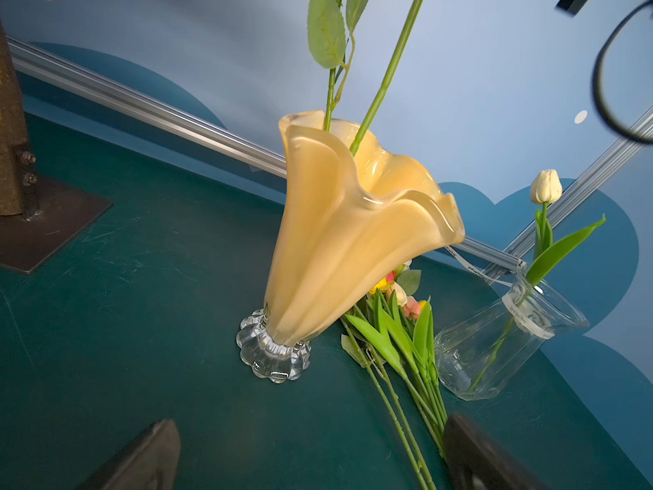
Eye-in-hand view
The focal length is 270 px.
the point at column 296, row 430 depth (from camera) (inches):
9.9
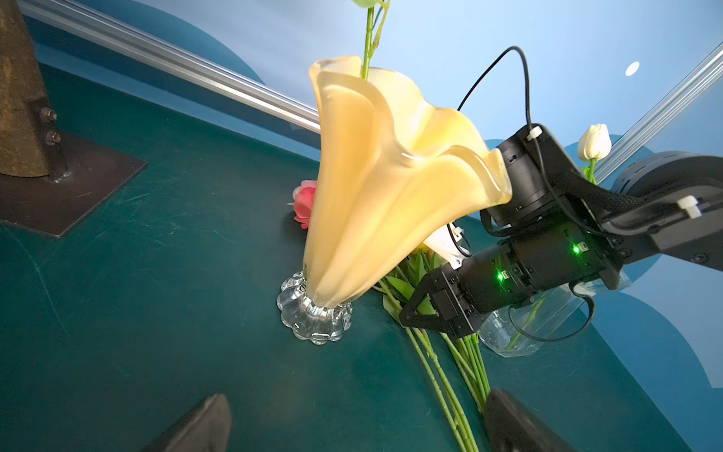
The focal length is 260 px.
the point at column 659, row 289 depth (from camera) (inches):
22.2
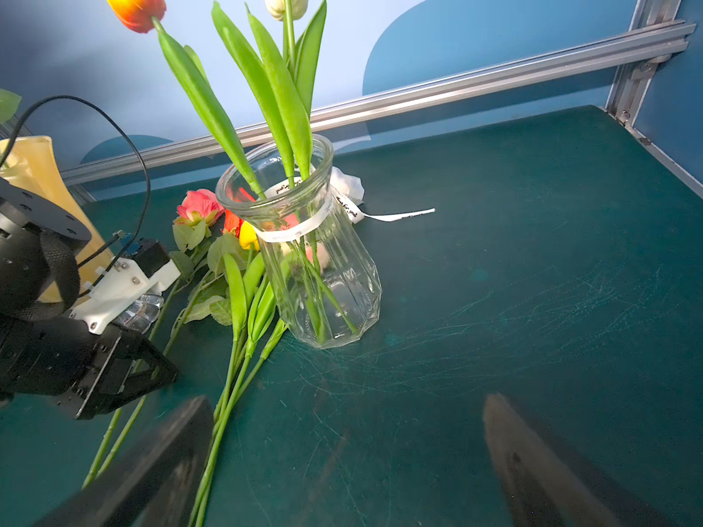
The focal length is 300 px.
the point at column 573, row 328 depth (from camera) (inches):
10.9
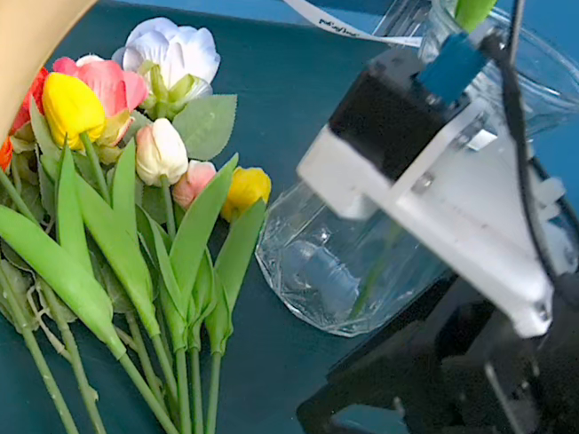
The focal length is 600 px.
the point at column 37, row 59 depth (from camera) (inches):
5.0
